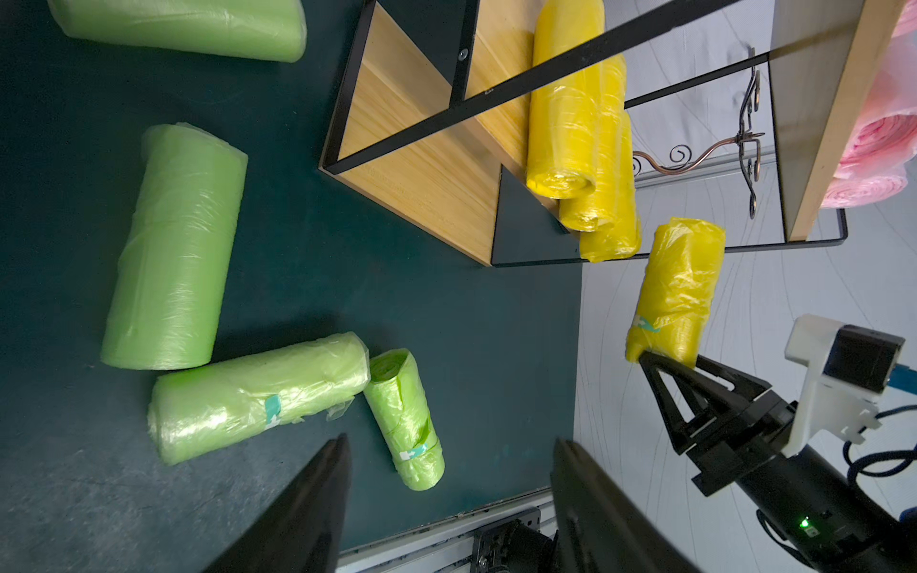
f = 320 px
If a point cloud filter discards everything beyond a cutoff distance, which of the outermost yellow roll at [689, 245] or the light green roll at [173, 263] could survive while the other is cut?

The light green roll.

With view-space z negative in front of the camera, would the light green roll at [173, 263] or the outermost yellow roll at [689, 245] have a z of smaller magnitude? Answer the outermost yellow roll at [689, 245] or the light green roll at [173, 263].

The light green roll.

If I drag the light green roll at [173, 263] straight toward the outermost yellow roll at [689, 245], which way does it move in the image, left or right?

Right.

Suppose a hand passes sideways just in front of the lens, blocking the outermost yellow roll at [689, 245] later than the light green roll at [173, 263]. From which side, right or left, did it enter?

Left.

